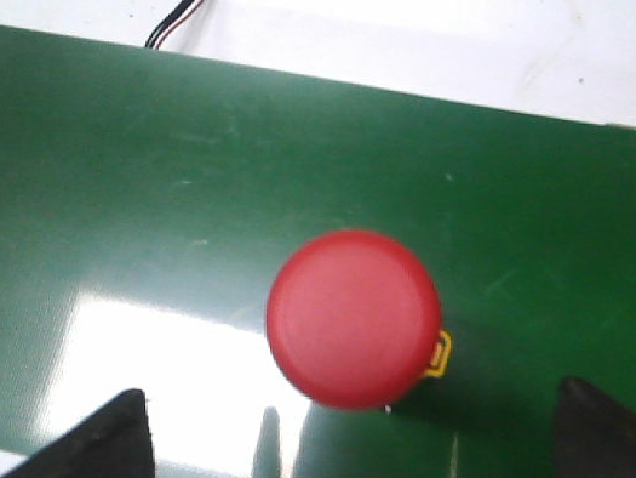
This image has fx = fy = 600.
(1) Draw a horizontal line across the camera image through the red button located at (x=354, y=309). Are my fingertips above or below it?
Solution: below
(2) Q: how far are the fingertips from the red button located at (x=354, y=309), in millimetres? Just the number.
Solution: 26
